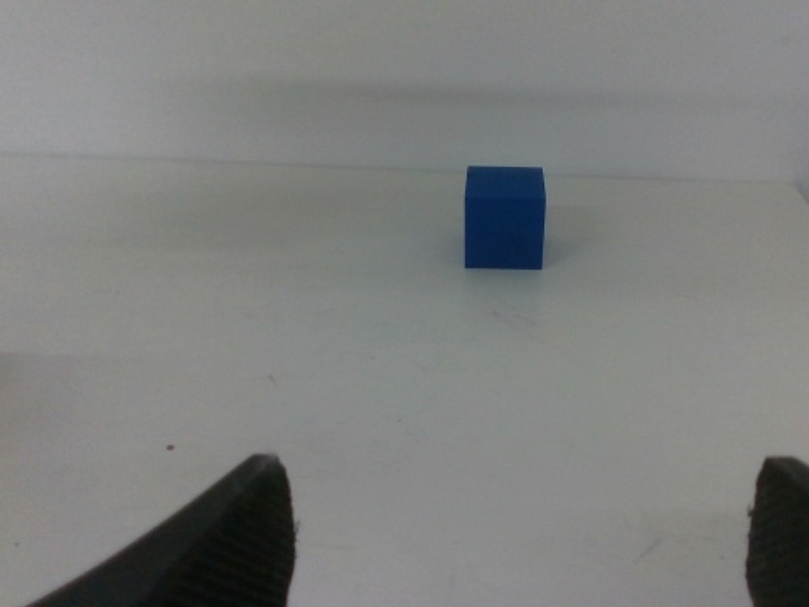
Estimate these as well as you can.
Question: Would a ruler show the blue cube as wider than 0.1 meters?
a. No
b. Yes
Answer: a. No

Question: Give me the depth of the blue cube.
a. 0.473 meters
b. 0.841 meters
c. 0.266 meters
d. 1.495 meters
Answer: a. 0.473 meters

